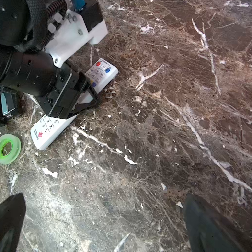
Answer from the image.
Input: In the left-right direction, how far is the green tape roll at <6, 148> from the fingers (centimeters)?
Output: 18 centimeters left
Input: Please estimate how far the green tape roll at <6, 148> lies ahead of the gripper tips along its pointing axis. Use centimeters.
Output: about 19 centimeters
